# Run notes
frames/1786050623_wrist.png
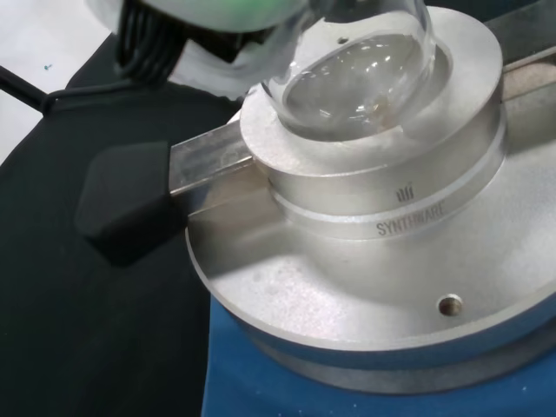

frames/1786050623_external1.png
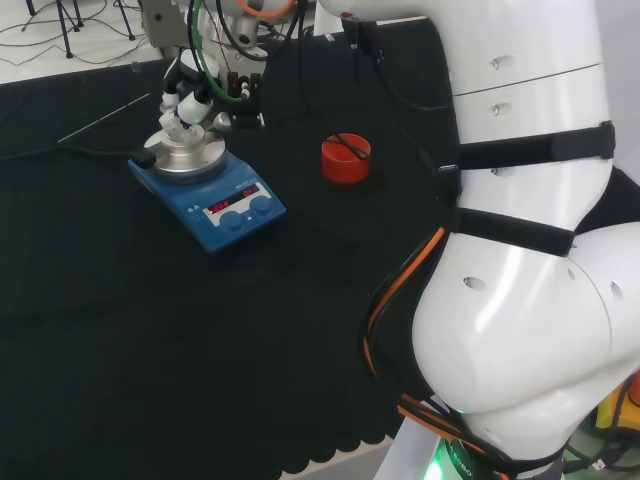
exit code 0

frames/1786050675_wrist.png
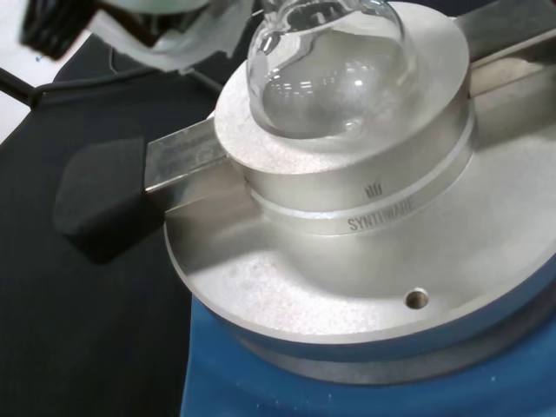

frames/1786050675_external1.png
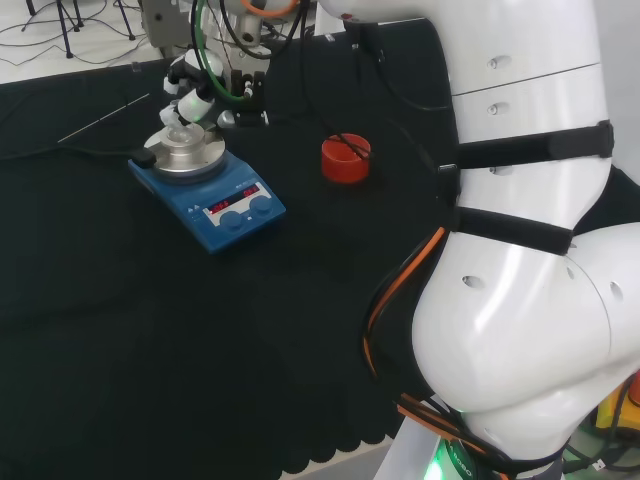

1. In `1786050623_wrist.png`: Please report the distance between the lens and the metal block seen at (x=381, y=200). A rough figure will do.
~143 millimetres.
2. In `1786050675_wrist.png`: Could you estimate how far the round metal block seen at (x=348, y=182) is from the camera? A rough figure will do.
~142 millimetres.
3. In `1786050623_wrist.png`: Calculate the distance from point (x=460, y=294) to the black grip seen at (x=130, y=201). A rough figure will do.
~100 millimetres.
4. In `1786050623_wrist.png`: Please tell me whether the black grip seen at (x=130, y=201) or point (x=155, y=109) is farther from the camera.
Point (x=155, y=109).
